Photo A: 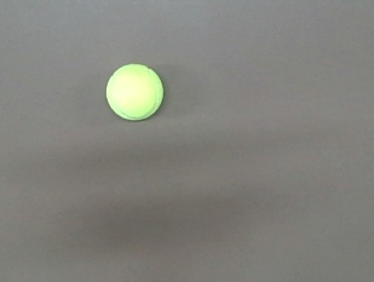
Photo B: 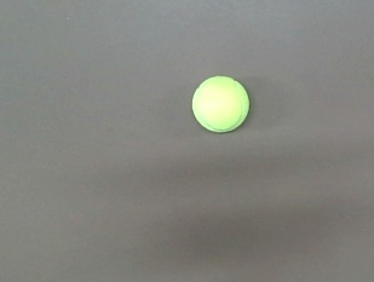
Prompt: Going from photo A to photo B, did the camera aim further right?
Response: no

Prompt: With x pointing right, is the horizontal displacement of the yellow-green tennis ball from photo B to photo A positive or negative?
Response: negative

